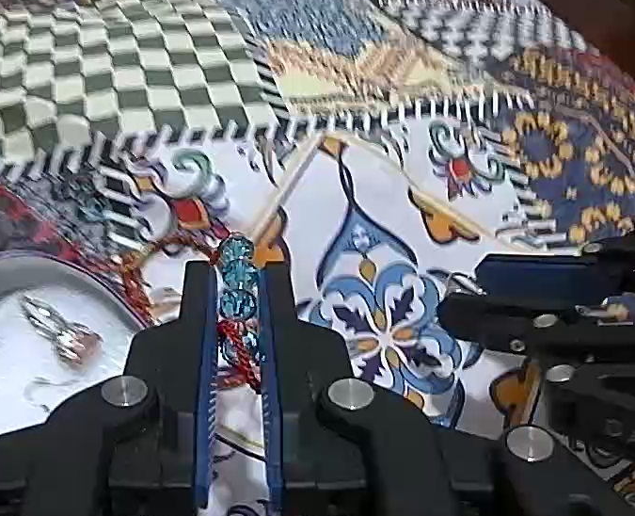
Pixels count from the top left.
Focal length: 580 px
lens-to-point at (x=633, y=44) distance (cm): 181.4
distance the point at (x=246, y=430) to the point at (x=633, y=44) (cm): 216.4
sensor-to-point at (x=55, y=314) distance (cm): 18.6
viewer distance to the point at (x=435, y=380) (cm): 24.0
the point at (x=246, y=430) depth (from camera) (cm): 20.7
